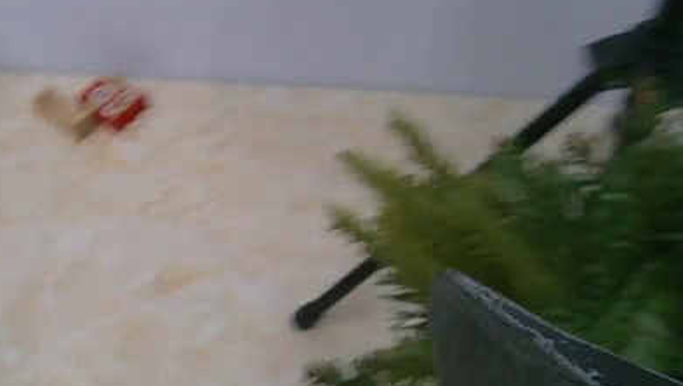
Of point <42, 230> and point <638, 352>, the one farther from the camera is point <42, 230>.
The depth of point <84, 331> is 61.0 centimetres.
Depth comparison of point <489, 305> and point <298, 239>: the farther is point <298, 239>.
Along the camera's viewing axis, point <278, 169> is 71.5 centimetres out.
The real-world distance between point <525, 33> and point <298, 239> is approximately 28.1 centimetres.
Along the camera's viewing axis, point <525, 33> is 71.6 centimetres out.
